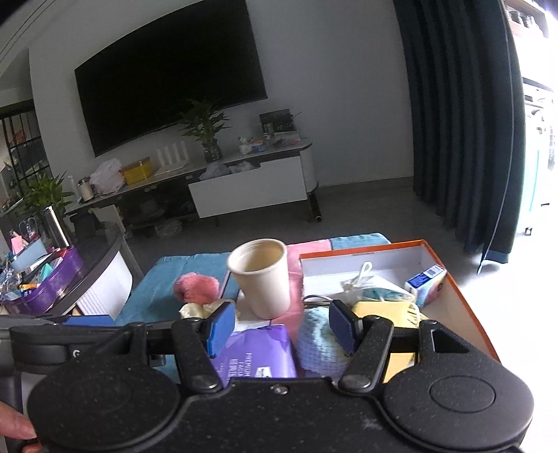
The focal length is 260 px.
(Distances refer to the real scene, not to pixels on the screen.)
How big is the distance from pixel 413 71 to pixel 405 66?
20.2 cm

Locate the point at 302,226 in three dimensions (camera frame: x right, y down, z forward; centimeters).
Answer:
(12.3, -10.0, 147.1)

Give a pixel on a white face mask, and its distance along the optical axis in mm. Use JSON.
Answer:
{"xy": [369, 287], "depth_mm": 316}

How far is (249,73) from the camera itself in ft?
4.252

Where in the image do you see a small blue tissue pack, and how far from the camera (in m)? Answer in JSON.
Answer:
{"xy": [425, 284], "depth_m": 0.318}

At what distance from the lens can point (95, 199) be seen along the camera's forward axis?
1465 mm

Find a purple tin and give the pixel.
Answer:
[45,285]

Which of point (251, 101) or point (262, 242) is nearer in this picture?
point (262, 242)

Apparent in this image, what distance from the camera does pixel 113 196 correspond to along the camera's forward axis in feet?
4.669

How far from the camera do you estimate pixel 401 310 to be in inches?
10.36

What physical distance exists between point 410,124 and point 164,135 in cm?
164.6

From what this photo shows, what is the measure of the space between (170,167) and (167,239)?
49.6 cm

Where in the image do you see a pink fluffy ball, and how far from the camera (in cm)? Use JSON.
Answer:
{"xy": [195, 287], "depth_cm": 41.6}

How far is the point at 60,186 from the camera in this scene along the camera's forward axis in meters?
0.779

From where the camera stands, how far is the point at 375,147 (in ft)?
5.105

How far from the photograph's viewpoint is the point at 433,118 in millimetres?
1091

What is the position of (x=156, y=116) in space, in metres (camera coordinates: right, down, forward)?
(-0.819, -0.843, 1.430)

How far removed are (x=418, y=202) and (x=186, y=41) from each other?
69.57 inches

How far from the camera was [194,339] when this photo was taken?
77 millimetres

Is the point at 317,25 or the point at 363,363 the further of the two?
the point at 317,25

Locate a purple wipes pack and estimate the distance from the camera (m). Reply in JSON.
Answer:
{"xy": [254, 348], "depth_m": 0.265}

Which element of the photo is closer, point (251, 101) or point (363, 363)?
point (363, 363)

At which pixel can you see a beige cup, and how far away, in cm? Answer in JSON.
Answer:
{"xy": [262, 277], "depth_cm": 34.6}
